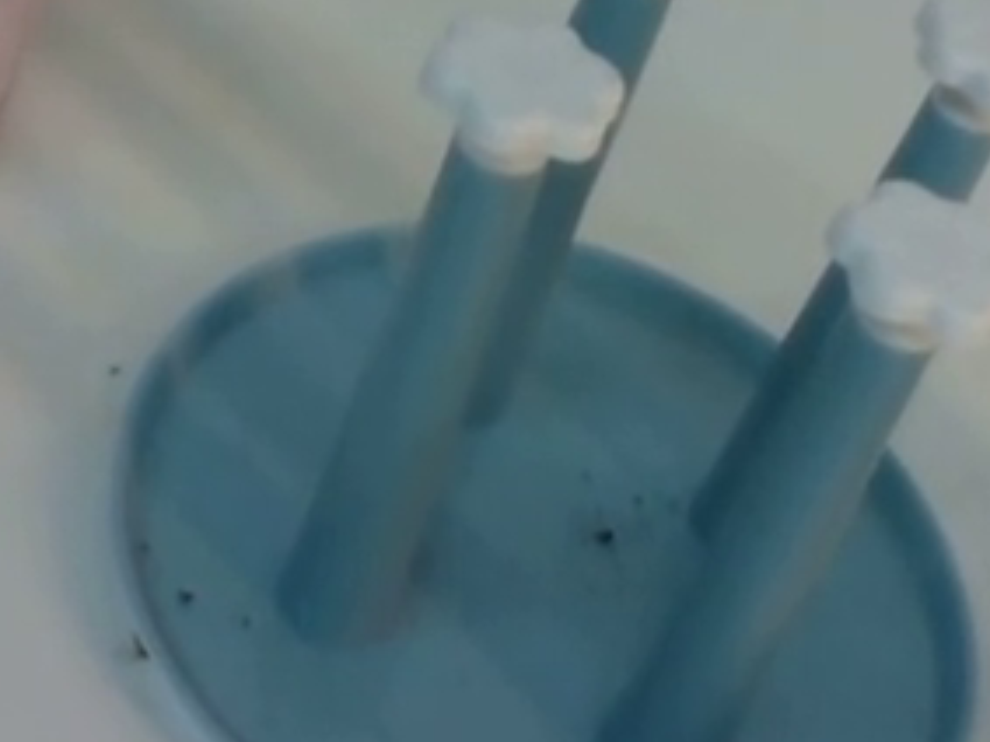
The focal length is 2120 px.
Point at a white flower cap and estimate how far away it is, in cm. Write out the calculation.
Location: (529, 92)
Edge pixels: (448, 30), (590, 155)
Apparent size = sqrt((590 - 448)^2 + (155 - 30)^2) = 189 px
True size ≈ 2.9 cm
Depth = focal length * true size / apparent size = 2120 * 2.9 / 189 = 32.5 cm
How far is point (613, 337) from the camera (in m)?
0.509
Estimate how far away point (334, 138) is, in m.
0.532
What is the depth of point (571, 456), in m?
0.477
